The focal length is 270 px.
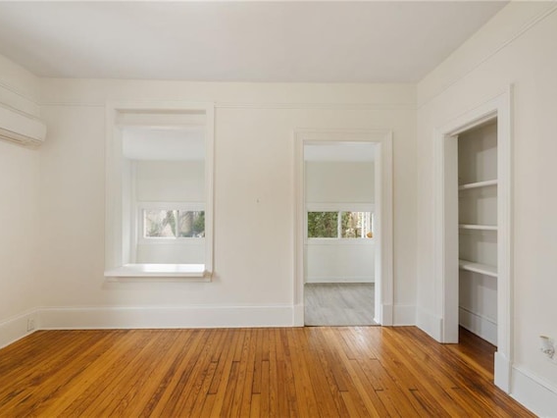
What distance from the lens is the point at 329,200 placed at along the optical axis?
19.7ft

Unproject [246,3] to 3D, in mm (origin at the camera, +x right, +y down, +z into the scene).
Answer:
(-222, -1424, 1888)

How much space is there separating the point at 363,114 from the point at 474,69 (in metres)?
1.07

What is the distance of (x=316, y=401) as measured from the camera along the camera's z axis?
5.85 ft

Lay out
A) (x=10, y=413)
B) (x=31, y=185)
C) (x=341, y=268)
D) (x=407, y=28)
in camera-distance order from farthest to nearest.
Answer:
(x=341, y=268), (x=31, y=185), (x=407, y=28), (x=10, y=413)

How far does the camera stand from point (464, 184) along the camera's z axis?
2.96 meters

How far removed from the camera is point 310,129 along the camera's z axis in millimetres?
3077

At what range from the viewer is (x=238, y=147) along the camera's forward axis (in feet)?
10.0

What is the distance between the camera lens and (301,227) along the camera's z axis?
121 inches

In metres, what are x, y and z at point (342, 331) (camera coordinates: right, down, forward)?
(0.69, 1.32, 2.94)

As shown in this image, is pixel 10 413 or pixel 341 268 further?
pixel 341 268

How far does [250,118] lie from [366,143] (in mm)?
1361

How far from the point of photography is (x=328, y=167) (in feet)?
19.8

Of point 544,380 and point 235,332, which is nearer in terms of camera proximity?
point 544,380

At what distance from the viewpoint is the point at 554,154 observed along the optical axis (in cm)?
163

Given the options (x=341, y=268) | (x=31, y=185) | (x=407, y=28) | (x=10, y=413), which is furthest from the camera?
(x=341, y=268)

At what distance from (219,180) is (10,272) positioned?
2.18 meters

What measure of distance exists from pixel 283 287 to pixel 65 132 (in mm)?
2926

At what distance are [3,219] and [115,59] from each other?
1.83m

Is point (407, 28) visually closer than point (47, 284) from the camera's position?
Yes

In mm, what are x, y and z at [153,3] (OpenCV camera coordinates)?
(-871, -1430, 1892)

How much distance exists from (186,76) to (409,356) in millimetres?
3472

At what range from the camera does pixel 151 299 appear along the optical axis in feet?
9.76
